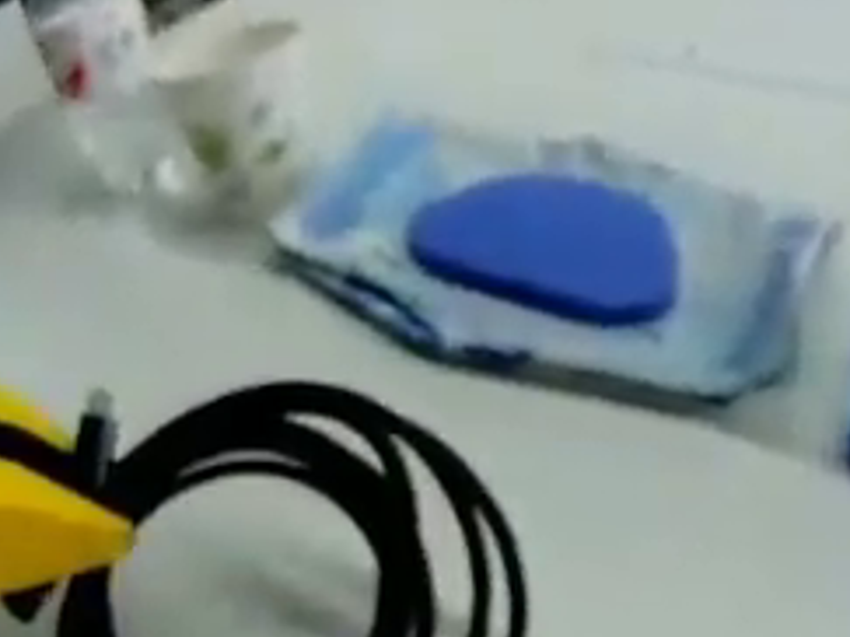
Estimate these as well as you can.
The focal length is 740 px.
- the cup vs the blue-pad packet at (722, 341) closest: The blue-pad packet.
- the cup width (real): 55 mm.
